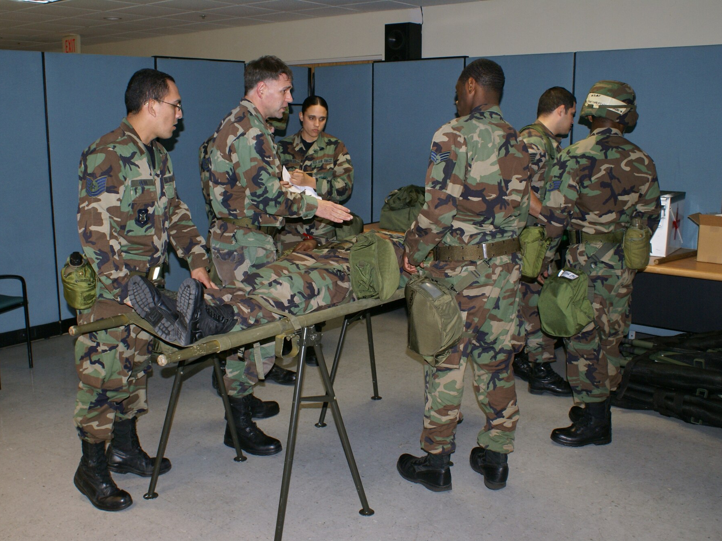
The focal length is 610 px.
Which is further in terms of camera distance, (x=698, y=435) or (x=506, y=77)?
(x=506, y=77)

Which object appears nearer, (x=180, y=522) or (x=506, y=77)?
(x=180, y=522)

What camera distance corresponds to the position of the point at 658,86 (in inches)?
170

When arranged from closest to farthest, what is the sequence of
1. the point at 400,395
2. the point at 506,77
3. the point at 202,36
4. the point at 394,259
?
the point at 394,259, the point at 400,395, the point at 506,77, the point at 202,36

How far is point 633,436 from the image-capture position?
3212 mm

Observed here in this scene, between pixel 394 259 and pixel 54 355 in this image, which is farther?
pixel 54 355

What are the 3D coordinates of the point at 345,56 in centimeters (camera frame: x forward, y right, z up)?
(852, -22, 298)

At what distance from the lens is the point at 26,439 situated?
10.1ft

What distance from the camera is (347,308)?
7.51ft

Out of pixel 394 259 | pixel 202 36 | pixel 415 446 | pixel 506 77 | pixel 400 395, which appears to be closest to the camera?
pixel 394 259

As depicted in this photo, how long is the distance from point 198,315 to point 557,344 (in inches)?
128

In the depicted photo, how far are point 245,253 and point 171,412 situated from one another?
798 millimetres

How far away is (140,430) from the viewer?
3193 mm

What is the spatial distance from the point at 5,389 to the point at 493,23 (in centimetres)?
616

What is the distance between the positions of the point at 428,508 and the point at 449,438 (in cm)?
29

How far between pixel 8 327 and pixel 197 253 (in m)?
2.55

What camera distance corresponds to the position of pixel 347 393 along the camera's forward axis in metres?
3.73

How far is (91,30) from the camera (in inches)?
404

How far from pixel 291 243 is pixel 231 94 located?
182 centimetres

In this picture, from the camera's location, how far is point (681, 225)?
4290mm

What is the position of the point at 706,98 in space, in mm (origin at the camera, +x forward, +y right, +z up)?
(4163, 2317, 1155)

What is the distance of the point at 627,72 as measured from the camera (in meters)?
4.42

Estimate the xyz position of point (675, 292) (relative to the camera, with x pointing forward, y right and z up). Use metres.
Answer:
(4.25, 2.15, -0.15)
